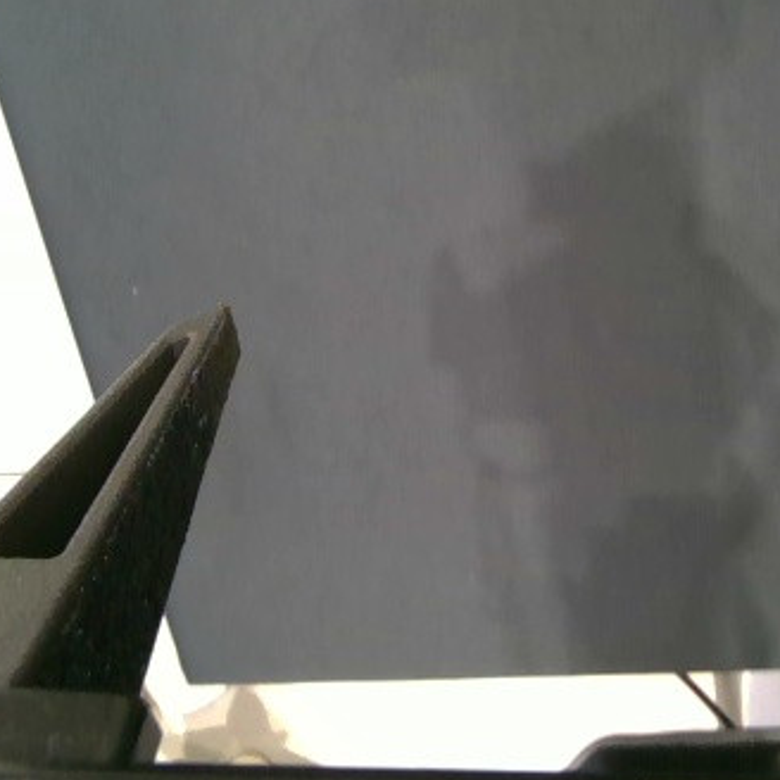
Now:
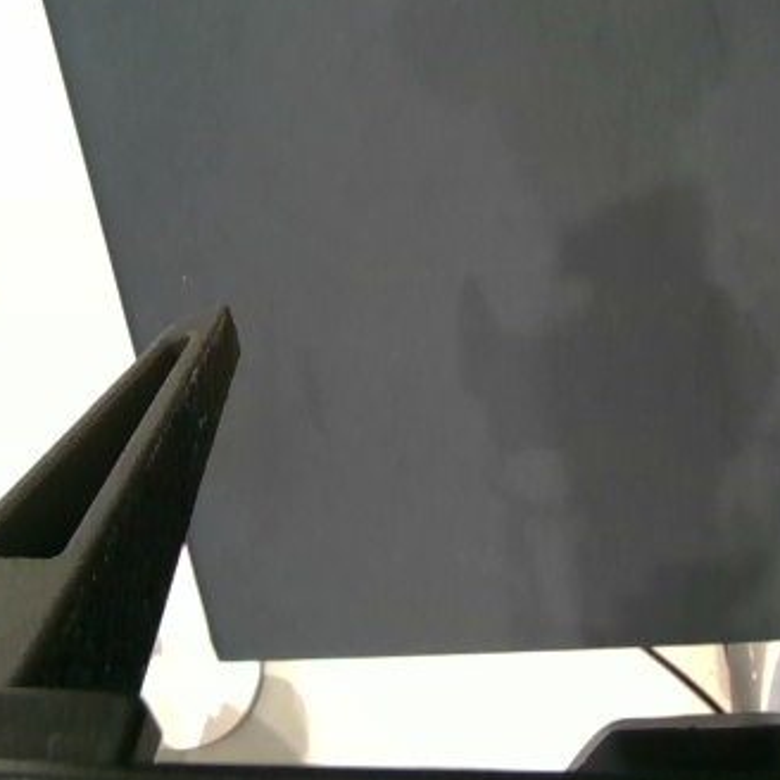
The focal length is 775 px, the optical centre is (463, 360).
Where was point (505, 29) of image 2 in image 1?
[484, 19]
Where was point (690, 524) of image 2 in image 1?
[683, 552]
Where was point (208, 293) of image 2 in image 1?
[162, 306]
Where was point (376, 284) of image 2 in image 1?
[346, 299]
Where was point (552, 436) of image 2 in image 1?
[538, 461]
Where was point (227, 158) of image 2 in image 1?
[177, 160]
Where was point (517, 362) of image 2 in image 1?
[499, 384]
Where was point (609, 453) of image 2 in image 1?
[598, 479]
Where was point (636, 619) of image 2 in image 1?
[625, 647]
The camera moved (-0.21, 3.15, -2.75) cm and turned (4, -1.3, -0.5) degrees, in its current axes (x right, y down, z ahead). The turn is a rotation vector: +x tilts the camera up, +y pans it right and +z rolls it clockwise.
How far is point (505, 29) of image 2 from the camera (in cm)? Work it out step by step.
Same point in image 1: (484, 19)
Lens distortion: small
With the camera's turn undone = (484, 19) rotated by (-4, 1.3, 0.5) degrees = (503, 82)
Parallax in y = 82 - 29 = 53 px
Pixels from centre = 82 - 360 = -278 px
Depth = (focal length * move down - pixels from centre * move ahead) / parallax = (775 * 3.15 - (-278) * (-2.75)) / 53 = (2441.25 - 764.5) / 53 = 1676.75 / 53 = 31.6 cm
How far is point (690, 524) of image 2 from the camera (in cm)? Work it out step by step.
Same point in image 1: (683, 552)
Lens distortion: small
With the camera's turn undone = (683, 552) rotated by (-4, 1.3, 0.5) degrees = (705, 614)
Parallax in y = 614 - 524 = 90 px
Pixels from centre = 614 - 360 = 254 px
Depth = (focal length * move down - pixels from centre * move ahead) / parallax = (775 * 3.15 - 254 * (-2.75)) / 90 = (2441.25 - (-698.5)) / 90 = 3139.75 / 90 = 34.9 cm
